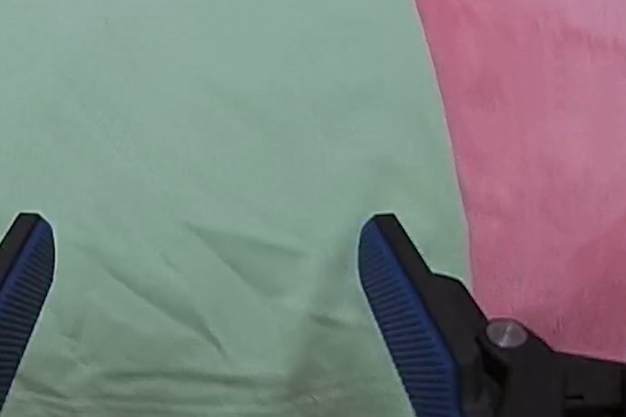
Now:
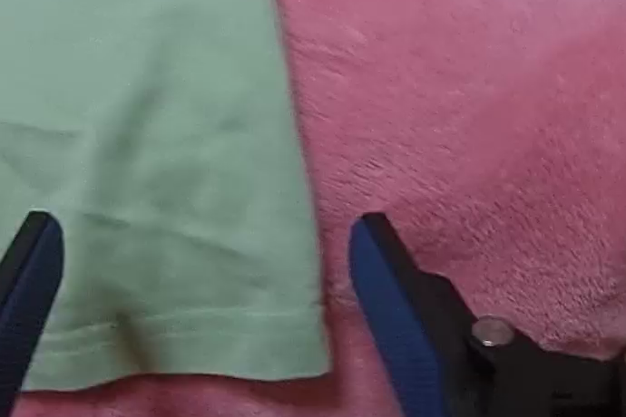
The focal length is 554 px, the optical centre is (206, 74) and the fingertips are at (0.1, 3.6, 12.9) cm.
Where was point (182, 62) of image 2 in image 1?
[388, 203]
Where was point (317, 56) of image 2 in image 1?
[481, 209]
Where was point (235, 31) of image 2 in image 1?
[426, 183]
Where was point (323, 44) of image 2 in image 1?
[484, 200]
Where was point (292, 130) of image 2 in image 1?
[467, 260]
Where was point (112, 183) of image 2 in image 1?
[332, 292]
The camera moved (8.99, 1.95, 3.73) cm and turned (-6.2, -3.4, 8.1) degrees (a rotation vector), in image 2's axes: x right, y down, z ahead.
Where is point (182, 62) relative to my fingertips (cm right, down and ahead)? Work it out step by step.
Same point in image 1: (388, 203)
Lens distortion: noticeable, but triangulation still works here
Without the rotation = (388, 203) rotated by (6.2, 3.4, -8.1) degrees = (434, 114)
Parallax in x = 434 − 182 = 252 px
Pixels from centre = 434 − 206 = 228 px
Depth = (focal length × move right − pixels from centre × move ahead) / parallax = (554 × 8.99 − 228 × 3.73) / 252 = (4980.46 − 850.44) / 252 = 4130.02 / 252 = 16.4 cm
Right of the camera = (x − centre x) × depth / focal length = (182 − 206) × 16.4 / 554 = -0.7 cm
Down from the camera = (y − centre y) × depth / focal length = (62 − 74) × 16.4 / 554 = -0.4 cm
Offset = (right, down, depth) − fingertips = (-0.7, -0.4, 16.4) − (0.1, 3.6, 12.9) = (-0.8, -4.0, 3.5) cm
Would the fingertips close on that exact spot? no
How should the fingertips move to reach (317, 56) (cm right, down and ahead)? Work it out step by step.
Same point in image 1: (481, 209)
Lens distortion: too large to triangulate
Estimated depth ≈ 14.8 cm
Right of the camera = (x − centre x) × depth / focal length = (317 − 206) × 14.8 / 554 = 3.0 cm
Down from the camera = (y − centre y) × depth / focal length = (56 − 74) × 14.8 / 554 = -0.5 cm
Offset = (right, down, depth) − fingertips = (3.0, -0.5, 14.8) − (0.1, 3.6, 12.9) = (2.9, -4.1, 1.9) cm
Would the fingertips close on that exact spot? no
